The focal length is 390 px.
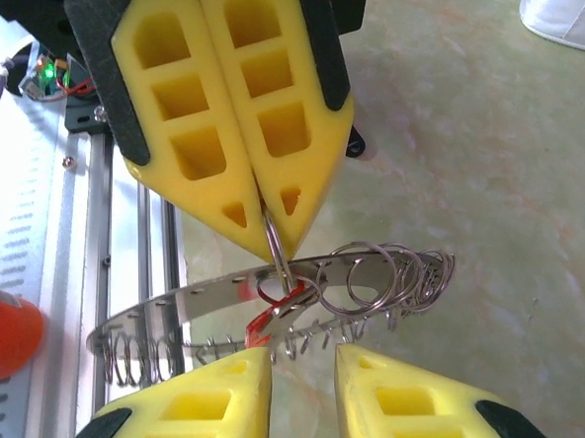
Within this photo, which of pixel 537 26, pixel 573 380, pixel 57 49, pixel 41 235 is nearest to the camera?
pixel 57 49

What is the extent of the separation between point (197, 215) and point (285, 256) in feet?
0.071

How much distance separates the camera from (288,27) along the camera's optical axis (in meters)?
0.080

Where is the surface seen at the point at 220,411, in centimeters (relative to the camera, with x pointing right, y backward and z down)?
(-1.3, -7.3, 3.6)

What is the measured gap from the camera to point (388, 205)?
28.7 centimetres

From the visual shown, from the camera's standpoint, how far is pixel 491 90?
0.332m

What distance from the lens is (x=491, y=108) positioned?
0.323m

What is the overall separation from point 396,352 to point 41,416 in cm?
22.2

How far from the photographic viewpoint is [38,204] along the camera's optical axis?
304mm

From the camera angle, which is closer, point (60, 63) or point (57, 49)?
point (57, 49)

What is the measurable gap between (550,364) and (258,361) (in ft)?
0.760

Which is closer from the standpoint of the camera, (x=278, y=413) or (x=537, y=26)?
(x=278, y=413)

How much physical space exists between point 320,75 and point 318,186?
0.024 metres

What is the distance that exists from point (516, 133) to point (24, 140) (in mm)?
419

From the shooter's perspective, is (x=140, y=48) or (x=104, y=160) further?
(x=104, y=160)

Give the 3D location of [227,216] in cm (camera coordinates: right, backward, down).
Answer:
(-1.4, -8.6, -0.1)

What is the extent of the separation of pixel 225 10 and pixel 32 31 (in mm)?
61

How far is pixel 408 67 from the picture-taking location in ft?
1.144

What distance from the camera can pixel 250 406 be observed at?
0.066 metres

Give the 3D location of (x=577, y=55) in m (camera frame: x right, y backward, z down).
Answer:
(0.262, -0.345, -0.150)

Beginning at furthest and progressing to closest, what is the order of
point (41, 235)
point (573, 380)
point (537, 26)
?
point (537, 26)
point (41, 235)
point (573, 380)

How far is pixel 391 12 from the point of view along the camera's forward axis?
0.384m

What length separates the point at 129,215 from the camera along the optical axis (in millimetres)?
297
